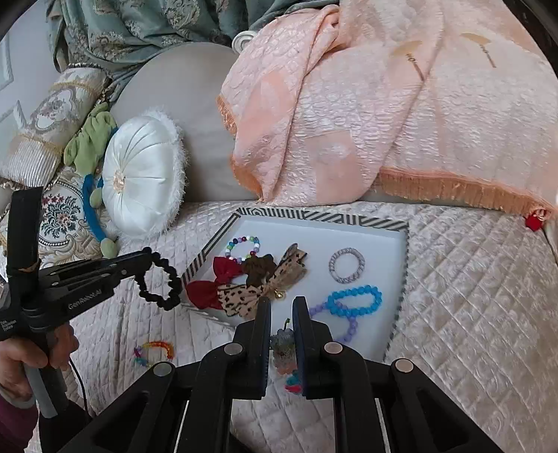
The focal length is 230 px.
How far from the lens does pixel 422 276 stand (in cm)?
27.3

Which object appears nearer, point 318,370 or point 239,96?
point 318,370

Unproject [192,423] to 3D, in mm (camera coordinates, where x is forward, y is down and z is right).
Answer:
(40, 50, -23)

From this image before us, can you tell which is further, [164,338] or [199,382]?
[164,338]

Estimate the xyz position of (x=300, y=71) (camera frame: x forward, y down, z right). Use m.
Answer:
(0.363, -0.296, 0.041)

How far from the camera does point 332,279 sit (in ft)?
1.035

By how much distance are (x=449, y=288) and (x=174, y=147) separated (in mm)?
639

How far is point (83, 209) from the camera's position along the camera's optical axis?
0.586 metres

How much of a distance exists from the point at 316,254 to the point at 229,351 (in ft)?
0.983

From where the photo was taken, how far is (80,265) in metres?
0.175

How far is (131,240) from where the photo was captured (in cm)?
62.3

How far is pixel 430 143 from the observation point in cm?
30.0

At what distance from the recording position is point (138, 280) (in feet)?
0.709

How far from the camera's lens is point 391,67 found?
286mm

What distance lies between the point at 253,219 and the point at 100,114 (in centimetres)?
82.3

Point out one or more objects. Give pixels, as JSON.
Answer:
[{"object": "black bead bracelet", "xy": [178, 283]}, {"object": "colourful bracelet", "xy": [284, 344]}]

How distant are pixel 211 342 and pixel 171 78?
656 mm

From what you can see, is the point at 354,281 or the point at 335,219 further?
the point at 335,219
